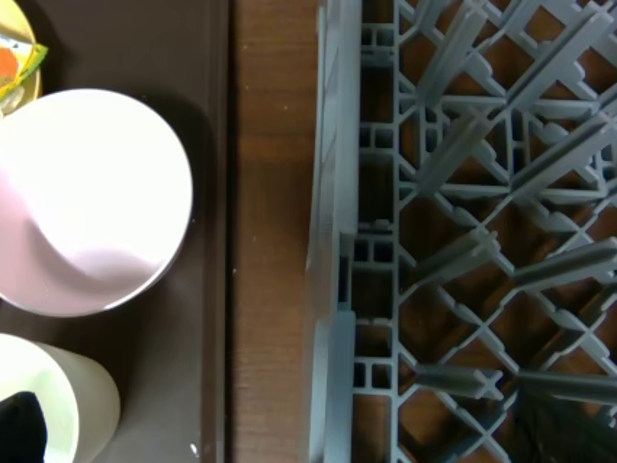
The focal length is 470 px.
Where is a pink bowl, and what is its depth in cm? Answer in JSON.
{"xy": [76, 209], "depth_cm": 27.8}
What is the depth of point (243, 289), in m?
0.27
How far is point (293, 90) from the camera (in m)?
0.30
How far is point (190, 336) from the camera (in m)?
0.27
